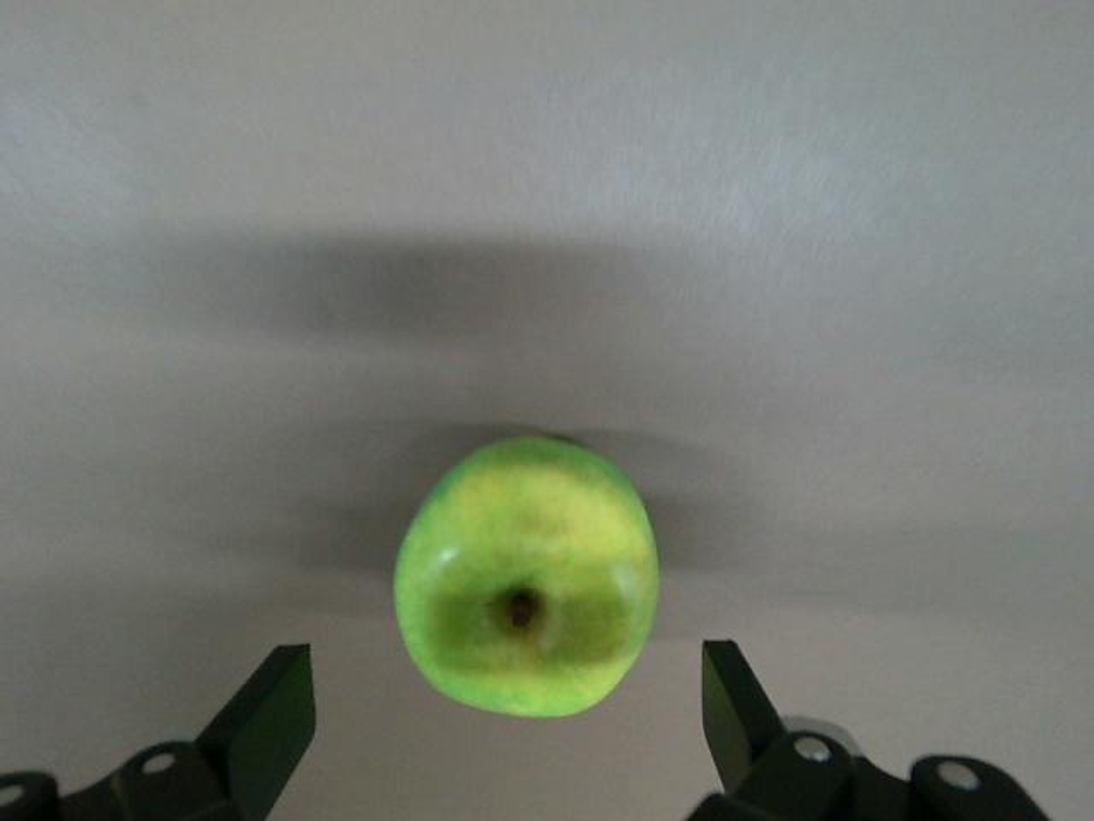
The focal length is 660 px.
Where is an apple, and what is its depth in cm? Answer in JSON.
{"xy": [525, 565], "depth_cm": 17.8}
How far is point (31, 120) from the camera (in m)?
0.214
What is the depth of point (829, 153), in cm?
20.2
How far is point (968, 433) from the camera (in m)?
0.222
